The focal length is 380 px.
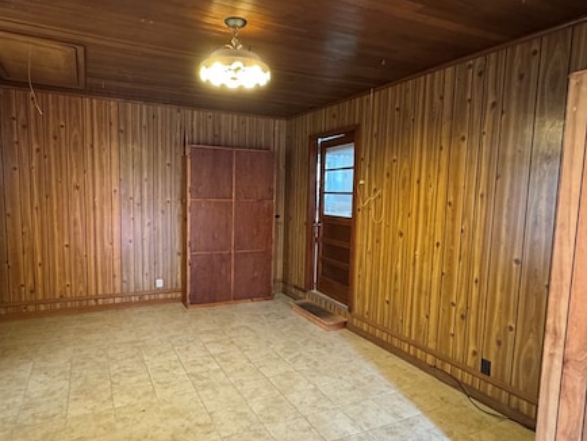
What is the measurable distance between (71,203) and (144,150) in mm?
1072

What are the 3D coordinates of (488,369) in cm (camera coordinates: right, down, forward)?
(143, 111, 289)

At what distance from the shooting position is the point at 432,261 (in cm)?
338

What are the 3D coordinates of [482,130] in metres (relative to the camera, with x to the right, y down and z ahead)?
(1.40, -0.67, 2.98)

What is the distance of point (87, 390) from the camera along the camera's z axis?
267 centimetres

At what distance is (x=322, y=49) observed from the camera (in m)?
2.93

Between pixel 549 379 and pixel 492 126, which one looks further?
pixel 492 126

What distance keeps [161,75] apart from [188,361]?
8.74ft

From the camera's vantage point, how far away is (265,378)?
9.94ft

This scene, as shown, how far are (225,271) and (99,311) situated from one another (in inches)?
64.0

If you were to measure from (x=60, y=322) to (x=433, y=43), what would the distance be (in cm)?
451

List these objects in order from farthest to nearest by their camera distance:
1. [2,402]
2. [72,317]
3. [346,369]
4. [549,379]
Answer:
[72,317] > [346,369] > [2,402] > [549,379]

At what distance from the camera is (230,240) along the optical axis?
5.02 meters

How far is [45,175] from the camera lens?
414 centimetres

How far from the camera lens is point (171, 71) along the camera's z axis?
11.2 feet

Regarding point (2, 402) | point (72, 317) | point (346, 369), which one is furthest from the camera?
point (72, 317)

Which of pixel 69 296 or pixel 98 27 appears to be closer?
pixel 98 27

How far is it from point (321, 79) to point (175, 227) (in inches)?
105

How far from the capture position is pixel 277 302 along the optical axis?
5.20 metres

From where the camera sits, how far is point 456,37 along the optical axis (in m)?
2.71

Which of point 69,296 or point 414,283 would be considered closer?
point 414,283

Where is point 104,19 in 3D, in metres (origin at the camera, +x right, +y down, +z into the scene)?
(-1.22, -1.29, 2.36)

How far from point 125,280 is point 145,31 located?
3120 millimetres
